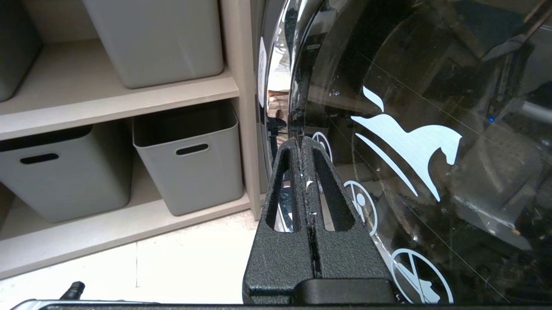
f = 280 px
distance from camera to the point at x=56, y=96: 23.3 in.
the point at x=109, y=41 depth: 20.9 in.
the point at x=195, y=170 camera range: 28.6 in.
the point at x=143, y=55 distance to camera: 22.3 in.
